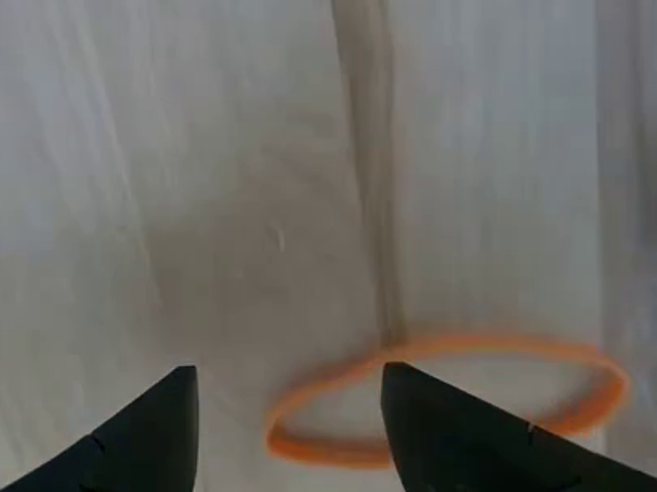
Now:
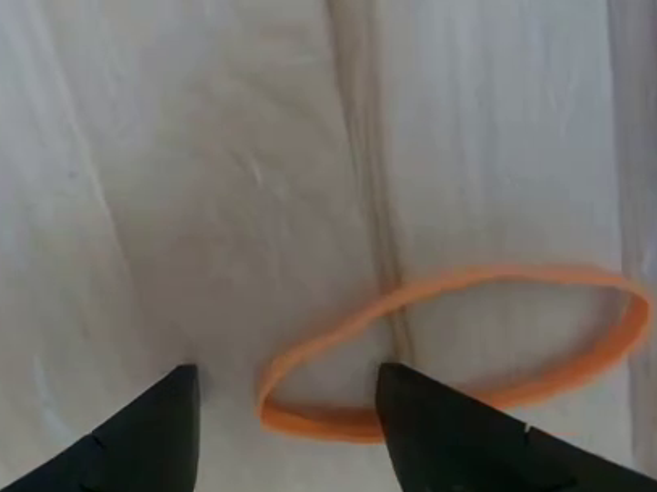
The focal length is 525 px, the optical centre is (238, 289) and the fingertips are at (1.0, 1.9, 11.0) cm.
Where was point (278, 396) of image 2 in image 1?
[286, 427]
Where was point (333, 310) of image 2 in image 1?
[340, 359]
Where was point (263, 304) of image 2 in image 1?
[279, 348]
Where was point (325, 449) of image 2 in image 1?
[325, 475]
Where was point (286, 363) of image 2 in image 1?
[295, 398]
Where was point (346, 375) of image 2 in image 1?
[348, 415]
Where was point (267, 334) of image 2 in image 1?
[279, 373]
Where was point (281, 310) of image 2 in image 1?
[294, 355]
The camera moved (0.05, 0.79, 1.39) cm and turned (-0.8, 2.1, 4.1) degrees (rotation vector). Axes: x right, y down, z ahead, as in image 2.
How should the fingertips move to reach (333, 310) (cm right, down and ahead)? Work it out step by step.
Same point in image 1: (340, 359)
Lens distortion: small
With the camera's turn undone = (340, 359) rotated by (0.8, -2.1, -4.1) degrees = (324, 344)
Disparity in y = 344 - 310 = 34 px
Pixels from centre = 344 - 289 = 55 px
Depth = (focal length * move down - pixels from centre * move ahead) / disparity = (525 * 0.79 - 55 * 1.39) / 34 = (414.75 - 76.45) / 34 = 338.3 / 34 = 10.0 cm
Right of the camera = (x - centre x) * depth / focal length = (333 - 238) * 10.0 / 525 = 1.8 cm
Down from the camera = (y - centre y) * depth / focal length = (310 - 289) * 10.0 / 525 = 0.4 cm
Offset = (right, down, depth) - fingertips = (1.8, 0.4, 10.0) - (1.0, 1.9, 11.0) = (0.8, -1.5, -1.0) cm
Between the fingers? maybe
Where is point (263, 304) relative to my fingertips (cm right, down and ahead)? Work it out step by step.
Same point in image 1: (279, 348)
Lens distortion: small
With the camera's turn undone = (279, 348) rotated by (0.8, -2.1, -4.1) degrees = (263, 338)
Disparity in y = 338 - 304 = 34 px
Pixels from centre = 338 - 289 = 49 px
Depth = (focal length * move down - pixels from centre * move ahead) / disparity = (525 * 0.79 - 49 * 1.39) / 34 = (414.75 - 68.11) / 34 = 346.64 / 34 = 10.2 cm
Right of the camera = (x - centre x) * depth / focal length = (263 - 238) * 10.2 / 525 = 0.5 cm
Down from the camera = (y - centre y) * depth / focal length = (304 - 289) * 10.2 / 525 = 0.3 cm
Offset = (right, down, depth) - fingertips = (0.5, 0.3, 10.2) - (1.0, 1.9, 11.0) = (-0.5, -1.6, -0.8) cm
Between the fingers? maybe
